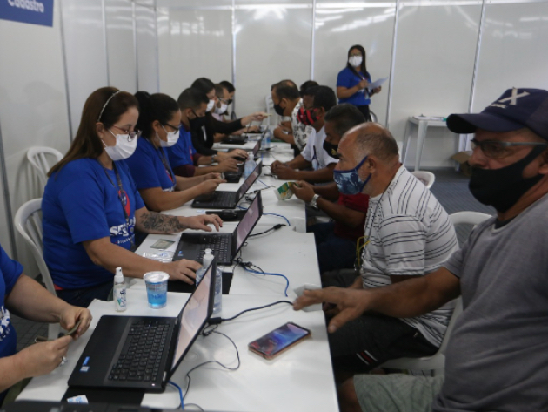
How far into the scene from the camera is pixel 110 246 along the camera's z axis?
1.77 m

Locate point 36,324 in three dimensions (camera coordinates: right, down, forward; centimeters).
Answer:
(-145, 72, 272)

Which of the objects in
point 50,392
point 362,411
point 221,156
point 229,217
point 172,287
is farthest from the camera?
point 221,156

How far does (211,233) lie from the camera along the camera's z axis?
7.29ft

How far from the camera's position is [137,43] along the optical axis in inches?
246

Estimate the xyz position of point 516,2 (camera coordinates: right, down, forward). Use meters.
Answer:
(3.55, -2.98, 6.51)

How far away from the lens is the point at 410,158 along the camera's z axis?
23.7 ft

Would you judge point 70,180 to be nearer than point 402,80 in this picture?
Yes

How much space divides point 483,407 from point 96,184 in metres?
1.58

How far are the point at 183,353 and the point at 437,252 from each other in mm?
1083

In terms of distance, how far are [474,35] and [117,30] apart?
5.11m

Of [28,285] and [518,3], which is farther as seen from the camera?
[518,3]

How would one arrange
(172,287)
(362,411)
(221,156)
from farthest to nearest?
(221,156)
(172,287)
(362,411)

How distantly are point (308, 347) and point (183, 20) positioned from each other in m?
6.75

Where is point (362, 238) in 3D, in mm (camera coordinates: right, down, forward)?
(447, 163, 2246)

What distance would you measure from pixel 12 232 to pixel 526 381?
3.23 metres

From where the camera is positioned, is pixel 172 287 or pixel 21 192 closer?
pixel 172 287

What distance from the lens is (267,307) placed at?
159 centimetres

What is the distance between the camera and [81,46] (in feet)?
13.9

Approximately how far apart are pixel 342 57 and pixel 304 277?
5.78 metres

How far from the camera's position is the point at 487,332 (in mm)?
1183

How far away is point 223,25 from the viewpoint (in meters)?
6.97

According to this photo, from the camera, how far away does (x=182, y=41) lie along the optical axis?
7.09 m
